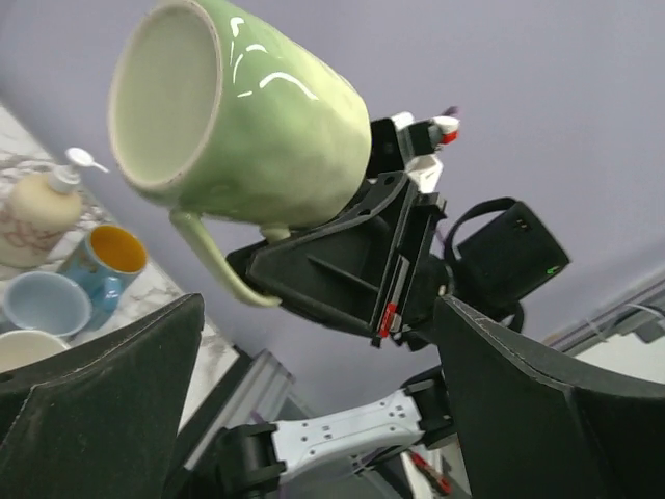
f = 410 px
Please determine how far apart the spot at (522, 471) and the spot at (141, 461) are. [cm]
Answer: Around 9.0 centimeters.
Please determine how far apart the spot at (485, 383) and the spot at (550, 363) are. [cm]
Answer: Around 1.9 centimeters.
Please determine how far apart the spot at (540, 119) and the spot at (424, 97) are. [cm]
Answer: Around 16.9 centimeters.
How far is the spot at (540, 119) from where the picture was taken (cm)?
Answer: Around 58.1 centimeters.
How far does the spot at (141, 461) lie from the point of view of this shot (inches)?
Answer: Around 4.0 inches.
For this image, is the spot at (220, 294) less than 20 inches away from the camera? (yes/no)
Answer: No.
